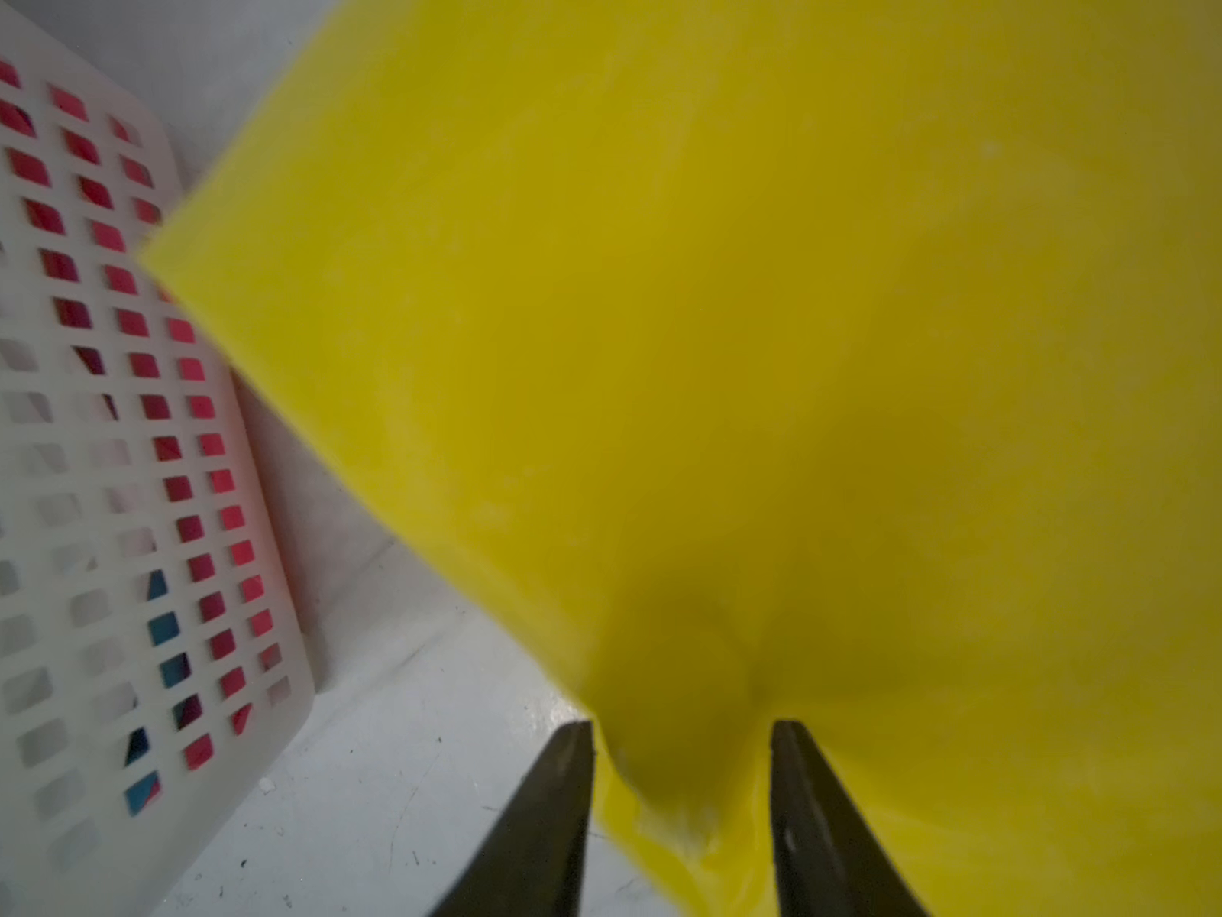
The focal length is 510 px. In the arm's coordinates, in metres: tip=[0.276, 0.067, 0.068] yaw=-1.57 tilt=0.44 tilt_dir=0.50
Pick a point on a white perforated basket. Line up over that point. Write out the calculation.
White perforated basket: at (87, 475)
Spot straight below the gripper: (724, 638)
Gap right in the picture ≈ -0.141 m
Gap up in the picture ≈ 0.044 m
Picture right, in the arm's axes = (cos(yaw), sin(yaw)) = (cos(-1.57), sin(-1.57)) = (0.001, -1.000)
Picture up, in the arm's axes = (-sin(yaw), cos(yaw)) = (1.000, 0.001)
Move = gap right × picture right + gap up × picture up = -0.141 × (0.001, -1.000) + 0.044 × (1.000, 0.001) = (0.044, 0.141) m
New position = tip + move = (0.276, 0.067) + (0.044, 0.141) = (0.320, 0.208) m
Length of the move = √(0.044² + 0.141²) = 0.148 m
Lined up already (within 0.02 m)? 0.148 ≥ 0.02, so no
